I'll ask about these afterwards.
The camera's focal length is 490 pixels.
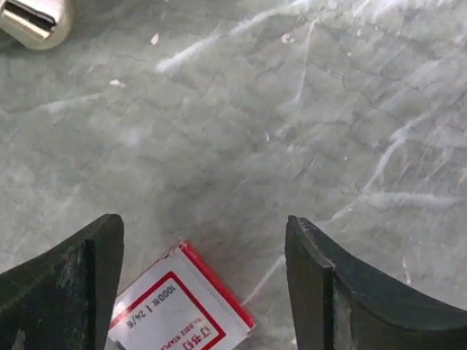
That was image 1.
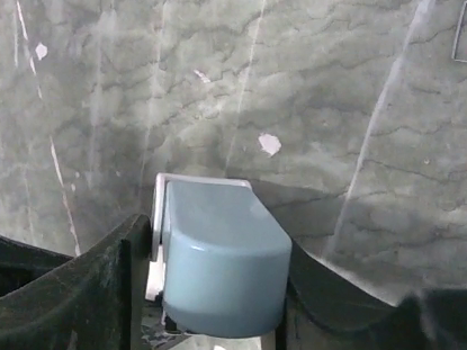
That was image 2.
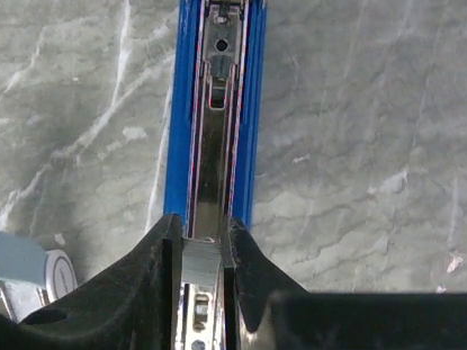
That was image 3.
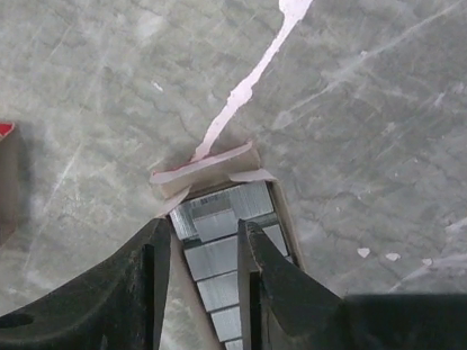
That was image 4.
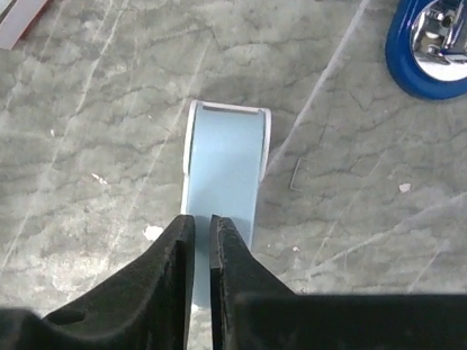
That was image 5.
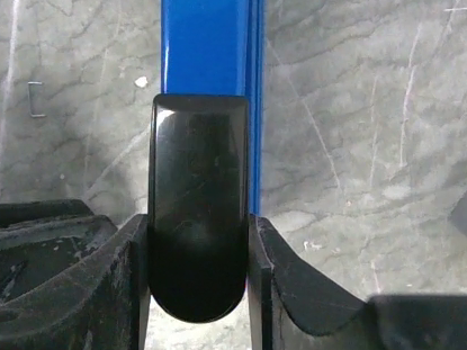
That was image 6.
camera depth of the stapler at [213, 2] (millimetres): 128
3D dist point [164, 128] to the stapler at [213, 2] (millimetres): 36
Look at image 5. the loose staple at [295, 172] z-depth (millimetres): 187
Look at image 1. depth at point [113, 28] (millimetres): 175
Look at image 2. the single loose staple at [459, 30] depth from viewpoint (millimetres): 104
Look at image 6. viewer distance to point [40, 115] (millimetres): 180
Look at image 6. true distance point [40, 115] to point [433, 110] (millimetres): 142
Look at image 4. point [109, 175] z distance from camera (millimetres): 169
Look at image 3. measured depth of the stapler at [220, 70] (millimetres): 160
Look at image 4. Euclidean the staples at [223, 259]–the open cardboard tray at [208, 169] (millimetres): 33
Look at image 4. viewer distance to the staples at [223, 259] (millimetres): 172
